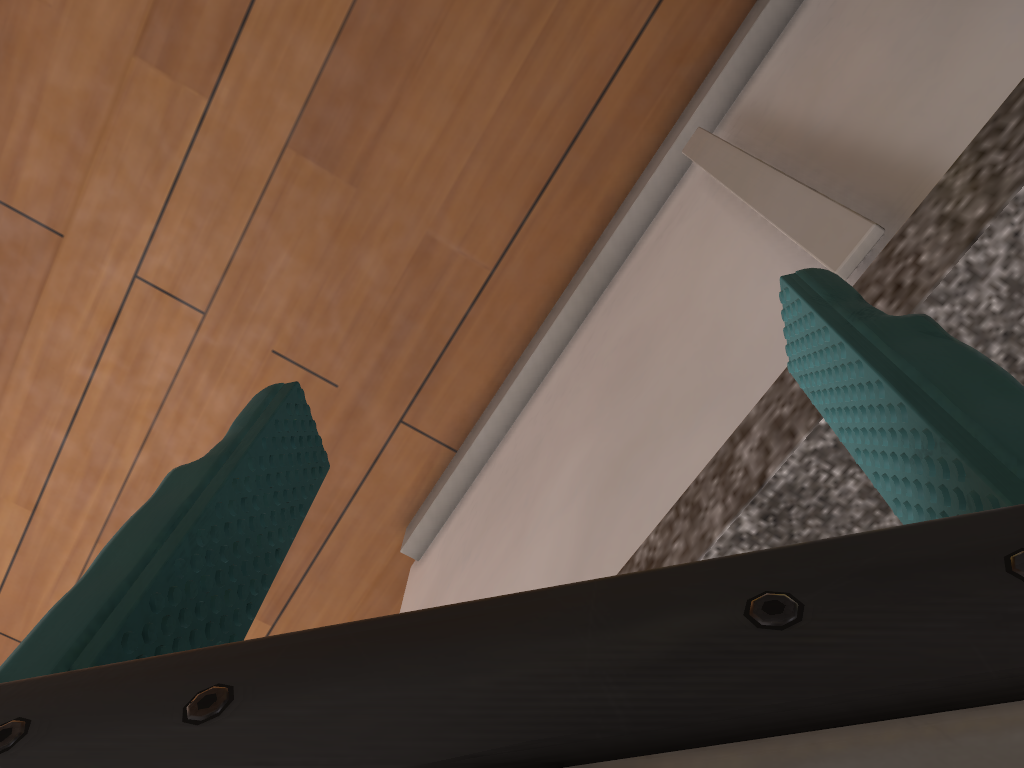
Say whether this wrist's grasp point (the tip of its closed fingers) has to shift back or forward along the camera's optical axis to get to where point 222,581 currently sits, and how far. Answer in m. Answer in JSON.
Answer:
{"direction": "back", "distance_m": 0.050}

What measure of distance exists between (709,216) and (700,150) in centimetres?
8.8

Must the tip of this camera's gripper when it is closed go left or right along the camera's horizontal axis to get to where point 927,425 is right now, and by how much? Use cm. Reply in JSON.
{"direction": "right", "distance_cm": 4.9}

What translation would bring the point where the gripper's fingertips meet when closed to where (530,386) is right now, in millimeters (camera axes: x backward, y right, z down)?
(-1162, 24, 6)

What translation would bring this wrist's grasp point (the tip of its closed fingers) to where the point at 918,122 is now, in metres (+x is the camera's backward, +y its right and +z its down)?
(-0.441, 0.312, -0.203)

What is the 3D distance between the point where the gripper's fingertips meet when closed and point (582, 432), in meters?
0.82

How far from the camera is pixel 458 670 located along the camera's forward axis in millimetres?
68

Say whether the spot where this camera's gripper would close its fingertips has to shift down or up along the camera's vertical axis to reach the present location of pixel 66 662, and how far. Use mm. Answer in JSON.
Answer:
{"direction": "down", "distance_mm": 37}

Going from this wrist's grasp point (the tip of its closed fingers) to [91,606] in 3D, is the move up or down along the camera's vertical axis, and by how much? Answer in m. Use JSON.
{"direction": "down", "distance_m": 0.033}

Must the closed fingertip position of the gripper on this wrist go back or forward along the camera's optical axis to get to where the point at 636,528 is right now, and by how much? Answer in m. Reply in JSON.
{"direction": "forward", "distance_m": 0.523}

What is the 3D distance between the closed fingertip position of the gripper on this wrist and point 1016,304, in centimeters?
32.3

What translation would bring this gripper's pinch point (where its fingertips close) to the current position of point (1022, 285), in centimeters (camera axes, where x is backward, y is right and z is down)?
(-20.6, 24.3, -4.7)

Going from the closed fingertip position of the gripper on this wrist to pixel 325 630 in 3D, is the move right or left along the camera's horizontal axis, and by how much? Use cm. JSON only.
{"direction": "left", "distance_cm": 2.5}

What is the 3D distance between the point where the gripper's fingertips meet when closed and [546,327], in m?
1.15

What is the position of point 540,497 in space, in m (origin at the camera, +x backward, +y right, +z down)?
(-1.013, 0.036, 0.144)

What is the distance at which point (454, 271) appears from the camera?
1.35m

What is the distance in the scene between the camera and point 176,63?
4.061 ft

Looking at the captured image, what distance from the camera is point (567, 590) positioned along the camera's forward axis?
0.245 feet

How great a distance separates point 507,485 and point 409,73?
650 mm

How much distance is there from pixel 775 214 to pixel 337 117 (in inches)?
32.36
